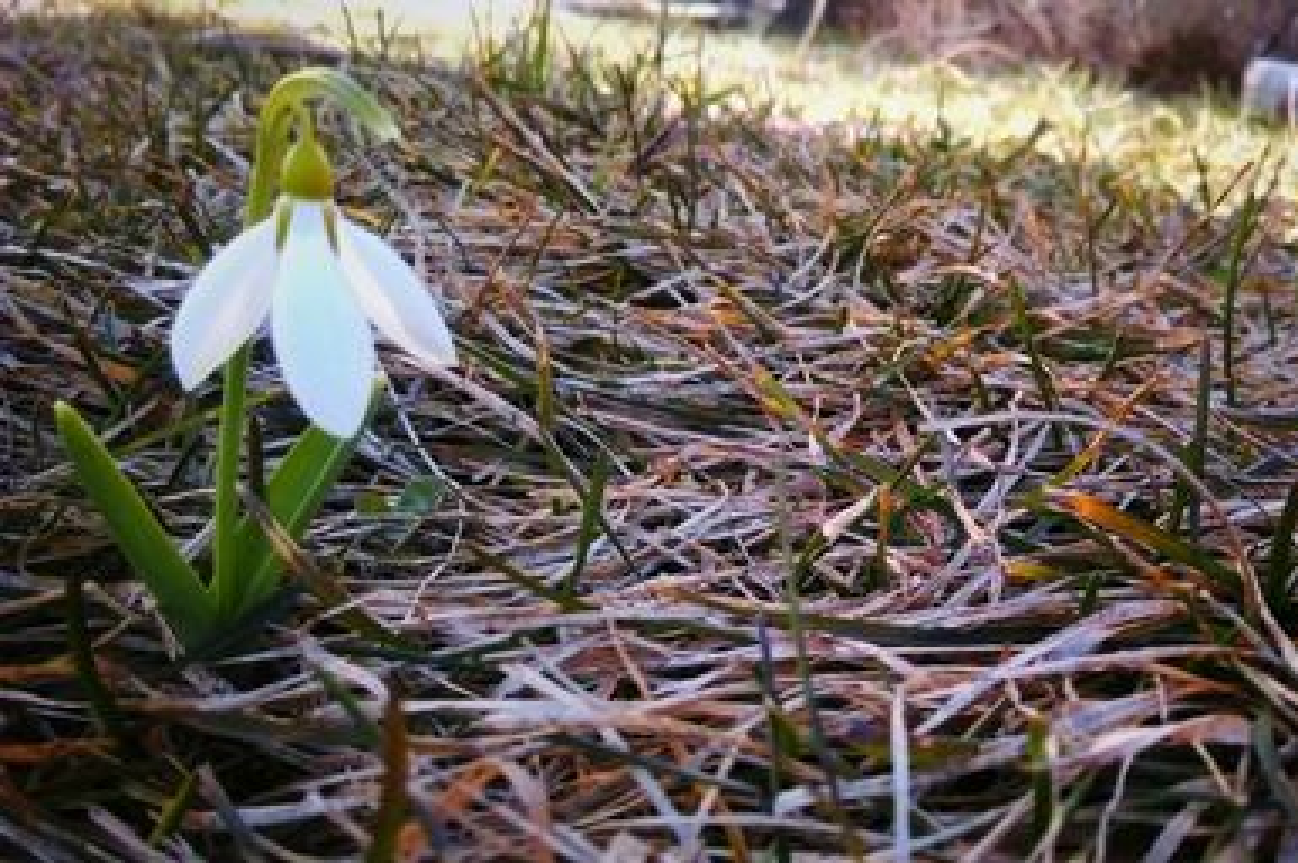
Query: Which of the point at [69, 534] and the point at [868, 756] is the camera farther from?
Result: The point at [69, 534].
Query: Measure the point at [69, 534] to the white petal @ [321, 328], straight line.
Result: 6.9 centimeters.
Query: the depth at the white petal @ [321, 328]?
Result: 17.0 centimeters.
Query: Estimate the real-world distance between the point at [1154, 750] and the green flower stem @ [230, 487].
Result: 10.1 centimeters.
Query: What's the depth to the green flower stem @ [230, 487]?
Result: 19.6 centimeters.
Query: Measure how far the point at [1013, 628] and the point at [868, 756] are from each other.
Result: 3.4 centimeters.
